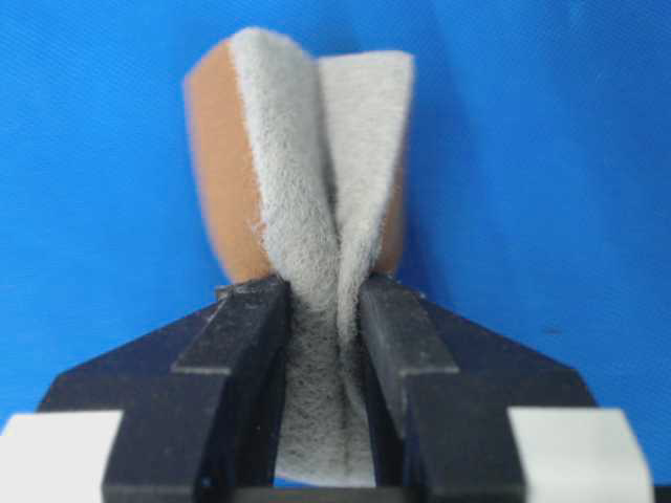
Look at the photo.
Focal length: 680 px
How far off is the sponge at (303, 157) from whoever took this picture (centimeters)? 14.7 cm
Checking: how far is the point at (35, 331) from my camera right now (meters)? 0.156 m
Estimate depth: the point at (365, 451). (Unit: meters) 0.156 m
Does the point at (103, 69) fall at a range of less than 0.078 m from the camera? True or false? false
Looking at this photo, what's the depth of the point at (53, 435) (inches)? 2.7 in
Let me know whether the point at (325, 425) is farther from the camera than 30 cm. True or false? false
